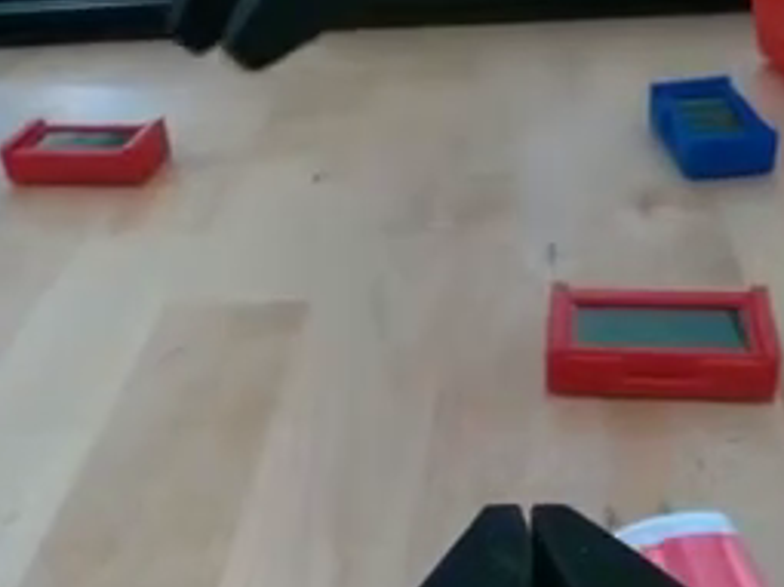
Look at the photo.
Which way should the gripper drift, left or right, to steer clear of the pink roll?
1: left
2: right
1
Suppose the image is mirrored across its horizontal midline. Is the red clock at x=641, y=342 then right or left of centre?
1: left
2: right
2
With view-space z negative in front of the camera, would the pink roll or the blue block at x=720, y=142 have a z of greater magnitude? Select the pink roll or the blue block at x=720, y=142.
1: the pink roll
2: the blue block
2
